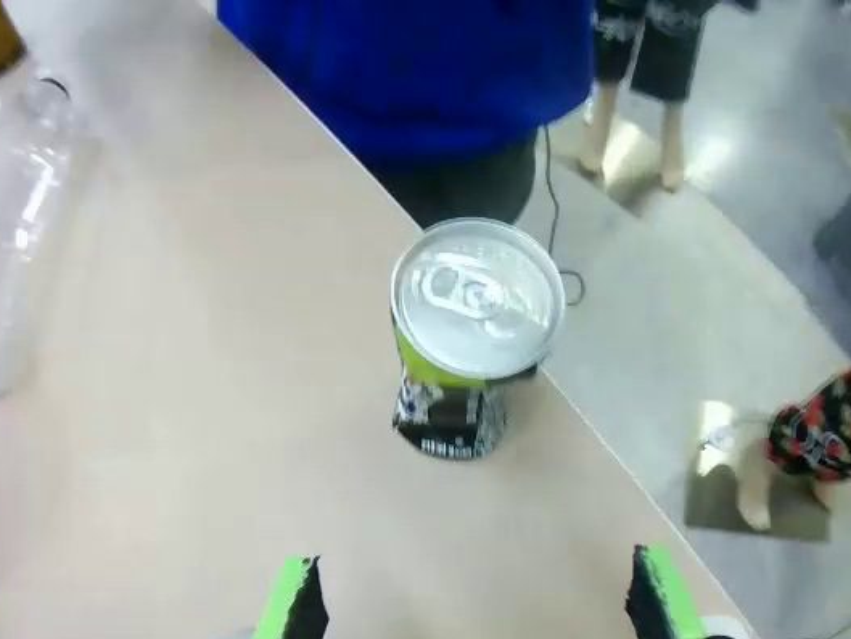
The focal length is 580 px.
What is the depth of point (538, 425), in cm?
26.5
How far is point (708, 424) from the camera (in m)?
1.204
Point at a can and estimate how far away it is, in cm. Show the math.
Position in the image: (476, 293)
Edge pixels: (396, 338), (554, 338)
Size in the image = 554 - 396 = 158 px
Real size: about 4.4 cm
Depth = focal length * real size / size in the image = 580 * 4.4 / 158 = 16.2 cm
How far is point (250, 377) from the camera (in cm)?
26.9
